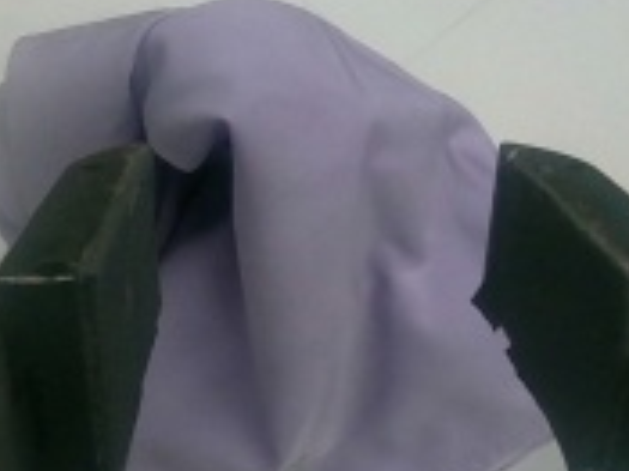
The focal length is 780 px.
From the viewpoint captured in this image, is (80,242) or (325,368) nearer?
(80,242)

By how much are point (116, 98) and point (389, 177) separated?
0.060 meters

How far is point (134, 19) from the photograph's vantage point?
0.526 ft

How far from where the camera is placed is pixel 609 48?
37.6 cm

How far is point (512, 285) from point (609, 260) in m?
0.022

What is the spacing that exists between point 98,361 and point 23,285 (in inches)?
0.43

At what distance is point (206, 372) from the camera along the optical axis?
180mm

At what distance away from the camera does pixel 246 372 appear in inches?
7.06

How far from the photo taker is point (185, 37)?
145 millimetres

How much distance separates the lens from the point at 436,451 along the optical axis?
0.214 metres

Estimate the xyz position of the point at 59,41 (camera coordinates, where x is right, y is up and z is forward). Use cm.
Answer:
(-5.5, 4.1, 16.6)

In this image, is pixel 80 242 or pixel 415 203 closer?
pixel 80 242

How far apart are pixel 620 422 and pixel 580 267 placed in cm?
1.8

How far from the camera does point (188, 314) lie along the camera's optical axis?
18.5 centimetres

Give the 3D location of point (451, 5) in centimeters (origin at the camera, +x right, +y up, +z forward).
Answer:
(6.3, 10.7, 37.0)

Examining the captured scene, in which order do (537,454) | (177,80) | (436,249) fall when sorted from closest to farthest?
(177,80)
(436,249)
(537,454)

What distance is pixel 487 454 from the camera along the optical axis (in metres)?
0.214

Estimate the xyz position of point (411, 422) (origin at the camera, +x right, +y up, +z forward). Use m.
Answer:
(0.026, -0.050, 0.208)

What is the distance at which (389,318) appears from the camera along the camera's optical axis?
18.8 centimetres

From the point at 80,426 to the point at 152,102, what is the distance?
8.2cm

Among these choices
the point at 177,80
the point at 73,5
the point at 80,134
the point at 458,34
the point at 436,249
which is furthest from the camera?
the point at 458,34

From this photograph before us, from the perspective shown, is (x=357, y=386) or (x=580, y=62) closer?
(x=357, y=386)

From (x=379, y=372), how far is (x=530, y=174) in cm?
10.3
